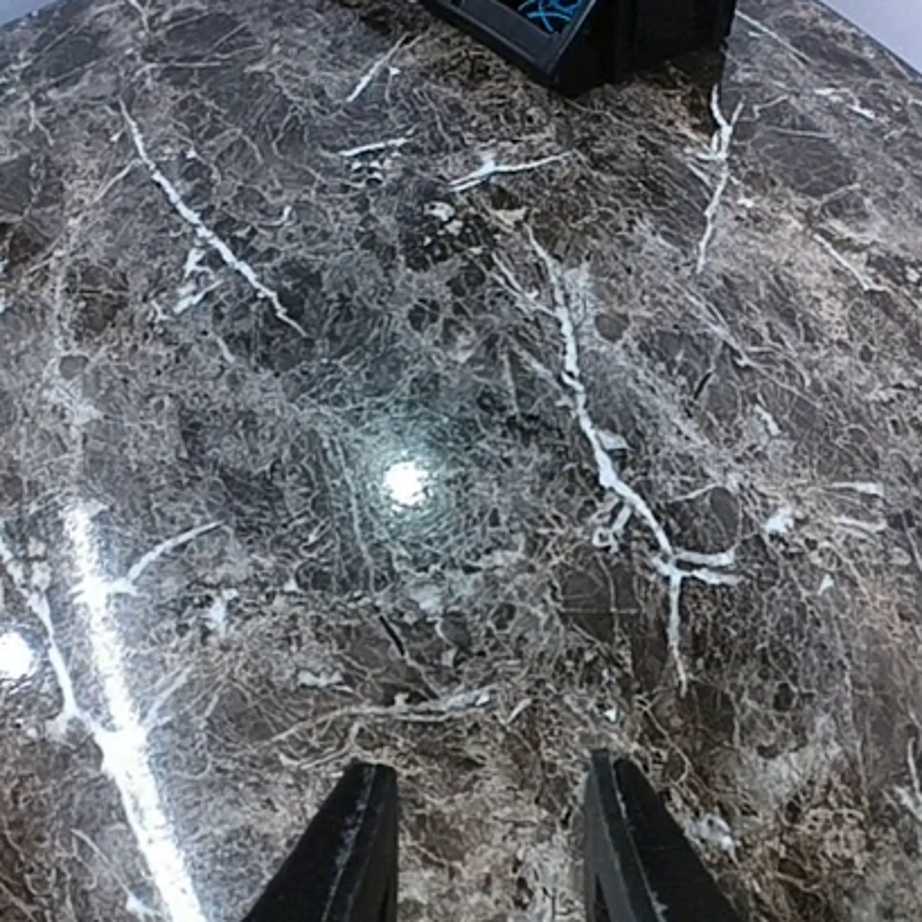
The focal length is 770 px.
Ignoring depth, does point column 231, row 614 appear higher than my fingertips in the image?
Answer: yes
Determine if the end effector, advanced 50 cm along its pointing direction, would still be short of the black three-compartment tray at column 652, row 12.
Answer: no
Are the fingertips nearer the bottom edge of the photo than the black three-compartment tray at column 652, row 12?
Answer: yes
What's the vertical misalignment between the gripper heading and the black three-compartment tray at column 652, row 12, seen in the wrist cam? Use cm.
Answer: up: 11.9 cm
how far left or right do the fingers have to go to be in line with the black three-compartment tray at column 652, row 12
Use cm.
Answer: right: 9.6 cm
